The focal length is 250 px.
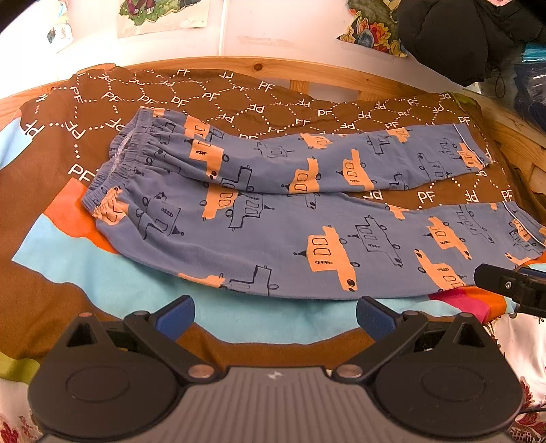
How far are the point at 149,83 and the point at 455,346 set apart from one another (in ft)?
1.898

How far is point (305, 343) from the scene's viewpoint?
0.550ft

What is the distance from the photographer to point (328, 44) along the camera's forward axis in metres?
0.544

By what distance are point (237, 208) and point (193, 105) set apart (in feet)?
0.944

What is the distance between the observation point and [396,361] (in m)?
0.058

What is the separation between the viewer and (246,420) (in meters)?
0.042

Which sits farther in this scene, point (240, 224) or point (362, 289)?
point (240, 224)

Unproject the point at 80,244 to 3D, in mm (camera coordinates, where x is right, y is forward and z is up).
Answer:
(-175, 177, -9)

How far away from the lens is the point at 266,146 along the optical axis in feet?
1.353

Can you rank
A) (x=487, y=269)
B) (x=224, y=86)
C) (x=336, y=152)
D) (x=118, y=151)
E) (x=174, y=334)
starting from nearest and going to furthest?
1. (x=174, y=334)
2. (x=487, y=269)
3. (x=118, y=151)
4. (x=336, y=152)
5. (x=224, y=86)

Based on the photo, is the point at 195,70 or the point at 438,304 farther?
the point at 195,70

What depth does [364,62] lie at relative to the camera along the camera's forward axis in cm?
57.7

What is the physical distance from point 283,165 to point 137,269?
0.727ft

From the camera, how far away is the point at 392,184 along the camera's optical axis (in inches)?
14.55

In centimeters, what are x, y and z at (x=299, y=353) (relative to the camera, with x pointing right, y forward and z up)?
(1.6, 15.5, -8.0)

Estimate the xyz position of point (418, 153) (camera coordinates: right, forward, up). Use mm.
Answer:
(263, 395, 149)

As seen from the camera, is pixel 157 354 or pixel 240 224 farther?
pixel 240 224

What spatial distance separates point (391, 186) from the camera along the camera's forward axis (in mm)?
370

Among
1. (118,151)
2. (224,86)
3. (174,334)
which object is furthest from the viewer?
(224,86)

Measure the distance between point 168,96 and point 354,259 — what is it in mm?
447

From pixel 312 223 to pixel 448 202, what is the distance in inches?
10.30

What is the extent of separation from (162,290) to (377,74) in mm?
778

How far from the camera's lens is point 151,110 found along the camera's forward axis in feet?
1.027
